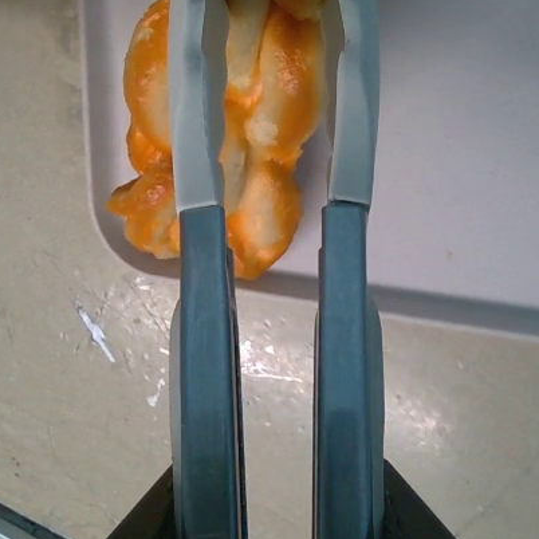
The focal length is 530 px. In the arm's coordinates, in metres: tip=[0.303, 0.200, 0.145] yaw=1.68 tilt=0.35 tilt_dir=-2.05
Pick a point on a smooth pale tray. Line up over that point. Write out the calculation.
Smooth pale tray: pixel (535, 213)
Going straight down, the gripper lands at: (375, 292)
Gap right in the image ≈ 0.057 m
Gap up in the image ≈ 0.034 m
Image right, in the arm's axes = (cos(yaw), sin(yaw)) = (cos(1.68), sin(1.68)) = (-0.109, 0.994)
Image up, in the arm's axes = (-sin(yaw), cos(yaw)) = (-0.994, -0.109)
Move = gap right · image right + gap up · image up = 0.057 · (-0.109, 0.994) + 0.034 · (-0.994, -0.109) = (-0.040, 0.053) m
Target = tip + move = (0.303, 0.200) + (-0.040, 0.053) = (0.263, 0.253) m
Length of the move = √((-0.040)² + 0.053²) = 0.066 m
Lined up already (within 0.02 m)? 0.066 ≥ 0.02, so no
